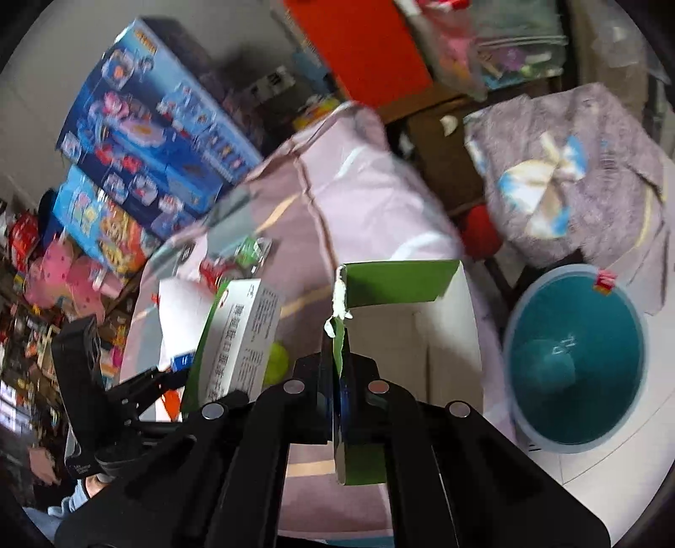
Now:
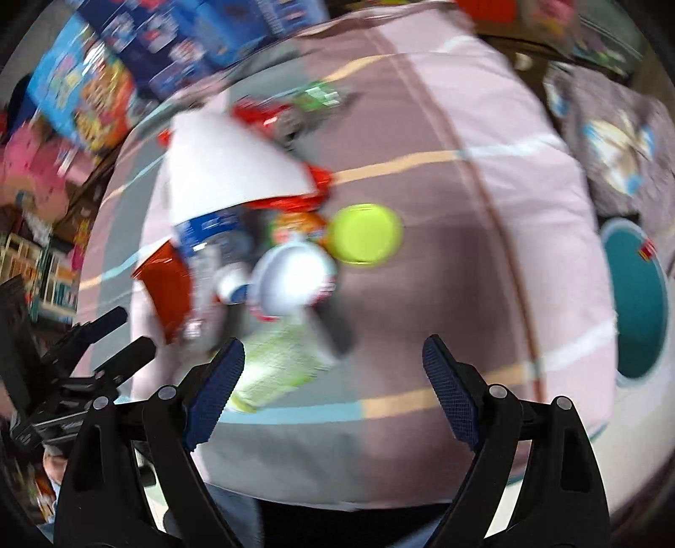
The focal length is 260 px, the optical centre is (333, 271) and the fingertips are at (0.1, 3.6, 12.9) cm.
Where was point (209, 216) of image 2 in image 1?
[185, 356]
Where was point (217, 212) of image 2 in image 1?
[189, 354]
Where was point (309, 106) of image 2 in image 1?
[244, 263]
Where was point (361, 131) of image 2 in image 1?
[277, 278]
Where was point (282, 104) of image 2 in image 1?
[223, 268]
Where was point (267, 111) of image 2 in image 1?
[216, 272]
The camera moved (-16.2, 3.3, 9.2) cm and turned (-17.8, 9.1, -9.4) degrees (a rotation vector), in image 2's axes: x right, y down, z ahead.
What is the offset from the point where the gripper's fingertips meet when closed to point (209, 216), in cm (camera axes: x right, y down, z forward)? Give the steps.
Same point in image 1: (185, 356)
Lens distortion: too large to triangulate
Estimated depth ≈ 19.4 cm
Right of the camera ≈ -10.3 cm
Down from the camera ≈ -4.6 cm
From the fingertips = (right, down, depth) - fingertips = (-10.3, -4.6, 19.4) - (0.1, 3.6, 12.9) = (-10.4, -8.2, 6.5) cm
Between the fingers? no
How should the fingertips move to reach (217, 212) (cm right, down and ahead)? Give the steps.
Same point in image 1: (189, 354)
Lens distortion: too large to triangulate
Estimated depth ≈ 19.6 cm
Right of the camera ≈ -9.7 cm
Down from the camera ≈ -4.9 cm
From the fingertips = (right, down, depth) - fingertips = (-9.7, -4.9, 19.6) - (0.1, 3.6, 12.9) = (-9.8, -8.5, 6.7) cm
Between the fingers? no
